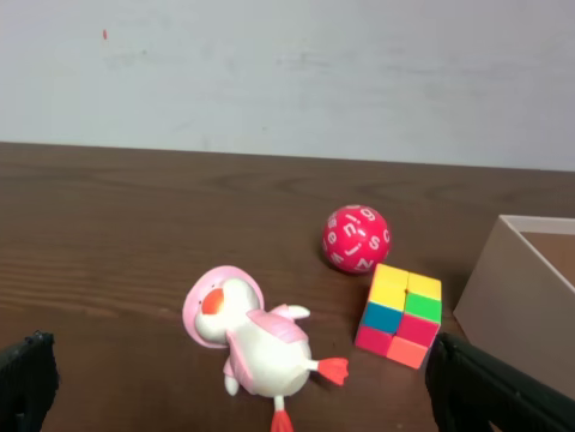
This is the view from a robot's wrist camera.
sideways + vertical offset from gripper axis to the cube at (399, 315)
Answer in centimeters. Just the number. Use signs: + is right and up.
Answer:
11.4, -10.9
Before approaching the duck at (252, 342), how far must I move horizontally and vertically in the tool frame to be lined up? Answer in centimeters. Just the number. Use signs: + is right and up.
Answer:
1.0, -11.0
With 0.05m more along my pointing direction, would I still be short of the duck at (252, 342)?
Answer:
Yes
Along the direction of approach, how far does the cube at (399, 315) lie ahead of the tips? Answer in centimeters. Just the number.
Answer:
14.3
